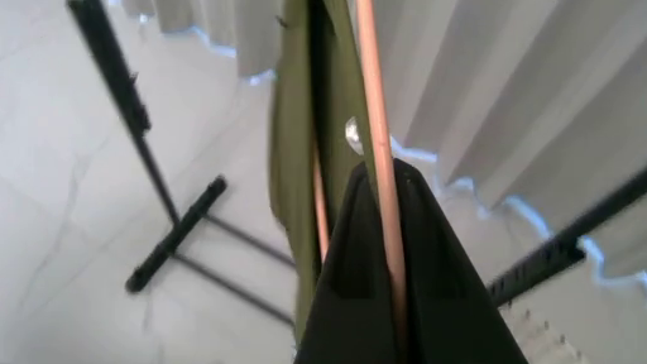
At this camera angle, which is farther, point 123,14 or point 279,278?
point 123,14

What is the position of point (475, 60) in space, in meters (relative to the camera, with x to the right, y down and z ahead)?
(0.394, -0.315, 1.035)

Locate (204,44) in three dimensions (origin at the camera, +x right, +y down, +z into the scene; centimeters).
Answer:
(-46.8, -54.1, 164.5)

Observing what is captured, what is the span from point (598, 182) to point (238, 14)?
1189mm

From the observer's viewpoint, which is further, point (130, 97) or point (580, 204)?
point (580, 204)

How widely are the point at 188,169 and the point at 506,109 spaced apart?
0.97 metres

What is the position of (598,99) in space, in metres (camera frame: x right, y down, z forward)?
(0.637, -0.192, 0.905)

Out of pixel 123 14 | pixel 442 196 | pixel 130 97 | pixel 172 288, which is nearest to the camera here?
pixel 130 97

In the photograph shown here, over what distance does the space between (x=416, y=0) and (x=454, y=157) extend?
0.49 meters

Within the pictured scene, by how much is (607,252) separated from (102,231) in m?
1.53

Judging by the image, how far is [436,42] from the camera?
1.06 metres

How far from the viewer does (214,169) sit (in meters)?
1.34

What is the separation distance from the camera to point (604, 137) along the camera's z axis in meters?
0.98

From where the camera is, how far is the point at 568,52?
2.867 feet

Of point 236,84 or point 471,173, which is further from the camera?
point 236,84

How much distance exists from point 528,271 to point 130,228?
3.516 feet

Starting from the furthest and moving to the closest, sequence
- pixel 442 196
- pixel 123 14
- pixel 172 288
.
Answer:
1. pixel 123 14
2. pixel 442 196
3. pixel 172 288

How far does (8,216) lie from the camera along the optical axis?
119.8 cm

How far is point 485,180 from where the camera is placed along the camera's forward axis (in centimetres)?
129.9

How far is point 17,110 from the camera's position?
1396mm

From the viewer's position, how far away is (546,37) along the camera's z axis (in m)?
0.87

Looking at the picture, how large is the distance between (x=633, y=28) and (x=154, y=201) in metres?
1.28

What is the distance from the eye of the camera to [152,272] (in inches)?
44.52
